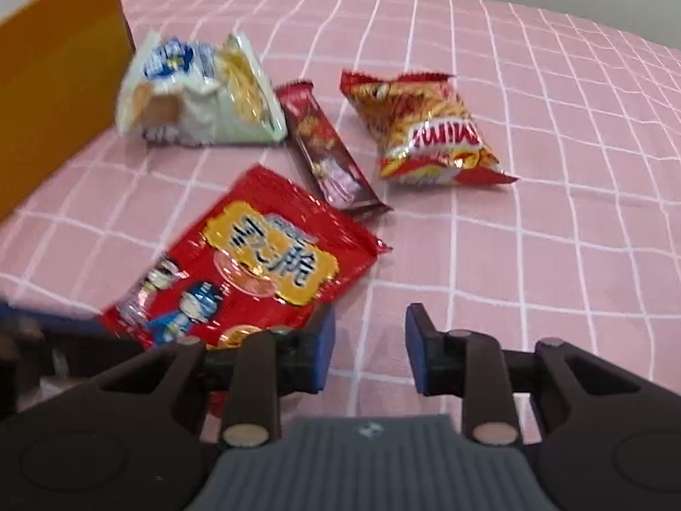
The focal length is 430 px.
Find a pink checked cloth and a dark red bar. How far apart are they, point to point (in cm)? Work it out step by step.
Pink checked cloth: pixel (577, 199), depth ≈ 24.5 cm
Dark red bar: pixel (327, 148), depth ≈ 23.8 cm
Offset across the image ≈ 15.6 cm
Depth offset = 24.5 - 23.8 = 0.7 cm
Total distance = sqrt(offset across the image^2 + depth offset^2) = sqrt(15.6^2 + 0.7^2) = 15.6 cm
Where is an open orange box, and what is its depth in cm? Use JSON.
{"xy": [21, 80], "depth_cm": 17.7}
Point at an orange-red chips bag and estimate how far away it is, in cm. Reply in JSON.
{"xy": [429, 131], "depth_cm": 21.6}
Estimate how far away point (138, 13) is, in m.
0.370
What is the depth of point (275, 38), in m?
0.334
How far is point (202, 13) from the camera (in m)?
0.366
